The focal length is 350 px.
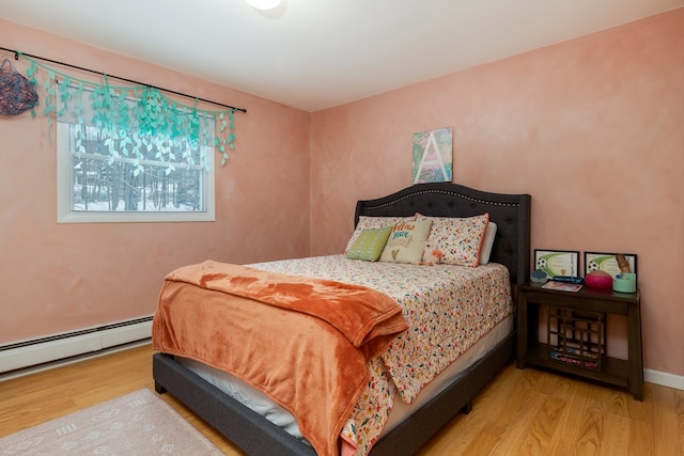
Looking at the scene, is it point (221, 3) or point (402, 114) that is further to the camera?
point (402, 114)

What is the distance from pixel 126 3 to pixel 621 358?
3877mm

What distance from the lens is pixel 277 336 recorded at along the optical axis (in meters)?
1.36

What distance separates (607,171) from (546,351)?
1.30m

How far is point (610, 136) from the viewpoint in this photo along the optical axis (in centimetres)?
237

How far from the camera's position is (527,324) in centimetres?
242

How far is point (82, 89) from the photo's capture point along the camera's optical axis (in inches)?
101

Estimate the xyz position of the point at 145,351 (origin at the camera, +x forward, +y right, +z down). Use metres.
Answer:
(2.79, -1.55, 0.98)

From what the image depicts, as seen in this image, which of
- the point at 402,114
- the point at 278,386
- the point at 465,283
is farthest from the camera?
the point at 402,114

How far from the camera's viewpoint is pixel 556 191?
260cm

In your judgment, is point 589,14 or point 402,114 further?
point 402,114

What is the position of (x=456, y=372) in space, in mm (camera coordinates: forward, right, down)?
(1863, 607, 762)

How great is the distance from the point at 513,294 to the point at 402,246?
36.5 inches

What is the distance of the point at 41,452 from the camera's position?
1584 mm

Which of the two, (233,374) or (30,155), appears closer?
(233,374)

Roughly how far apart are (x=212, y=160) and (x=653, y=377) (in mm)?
3761

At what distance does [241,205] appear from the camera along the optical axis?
3.60m

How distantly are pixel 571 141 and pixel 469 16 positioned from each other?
3.72 feet

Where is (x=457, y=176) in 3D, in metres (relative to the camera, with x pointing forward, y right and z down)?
(3.11, 1.02, -0.45)

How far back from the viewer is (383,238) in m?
2.85

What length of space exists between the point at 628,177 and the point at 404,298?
1901 mm

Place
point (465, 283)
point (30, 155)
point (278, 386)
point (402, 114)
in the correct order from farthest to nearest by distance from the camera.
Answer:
point (402, 114), point (30, 155), point (465, 283), point (278, 386)

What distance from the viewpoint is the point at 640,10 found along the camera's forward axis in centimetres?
217
